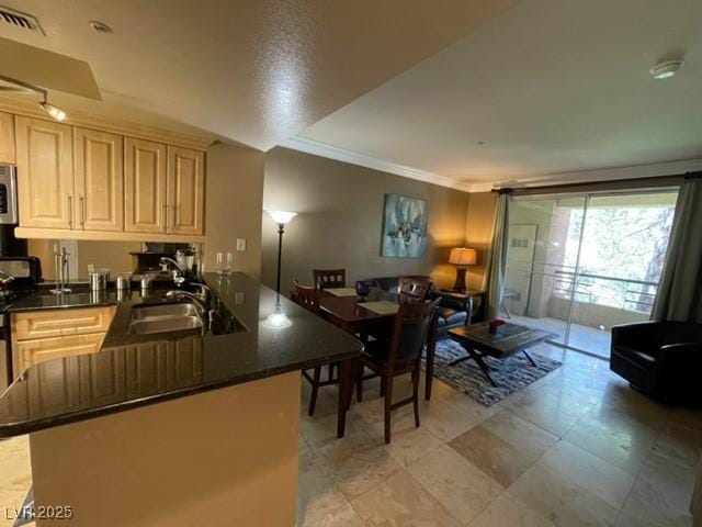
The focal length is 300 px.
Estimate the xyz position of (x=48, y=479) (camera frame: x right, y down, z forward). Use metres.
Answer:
(-0.83, 0.60, 0.82)

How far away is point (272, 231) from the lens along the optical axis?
353 cm

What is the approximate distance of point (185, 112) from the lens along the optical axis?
6.45 feet

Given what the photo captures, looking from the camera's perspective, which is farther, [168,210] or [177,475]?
[168,210]

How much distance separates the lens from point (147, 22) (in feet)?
3.61

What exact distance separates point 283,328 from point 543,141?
3337 mm

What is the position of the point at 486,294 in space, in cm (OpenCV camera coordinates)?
(239, 55, 523)

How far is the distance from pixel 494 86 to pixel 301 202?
7.70 feet

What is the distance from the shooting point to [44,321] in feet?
6.15

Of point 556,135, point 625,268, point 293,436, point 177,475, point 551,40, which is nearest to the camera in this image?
point 177,475

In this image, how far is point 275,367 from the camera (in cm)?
96

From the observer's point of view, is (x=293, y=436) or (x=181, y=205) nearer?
(x=293, y=436)

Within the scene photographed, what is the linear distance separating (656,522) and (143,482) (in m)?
2.54

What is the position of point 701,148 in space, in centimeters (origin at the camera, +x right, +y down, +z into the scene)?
(361, -118, 306)

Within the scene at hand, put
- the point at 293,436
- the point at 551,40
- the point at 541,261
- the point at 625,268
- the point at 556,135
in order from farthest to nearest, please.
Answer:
the point at 541,261 > the point at 625,268 > the point at 556,135 > the point at 551,40 > the point at 293,436

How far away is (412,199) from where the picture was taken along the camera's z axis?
15.8 ft

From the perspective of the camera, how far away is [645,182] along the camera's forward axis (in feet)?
12.1

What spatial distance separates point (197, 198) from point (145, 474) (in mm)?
2123

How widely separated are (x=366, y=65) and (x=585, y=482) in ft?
8.89

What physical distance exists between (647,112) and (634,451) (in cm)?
259

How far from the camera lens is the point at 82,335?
1993mm

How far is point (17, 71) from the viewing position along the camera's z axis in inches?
68.0
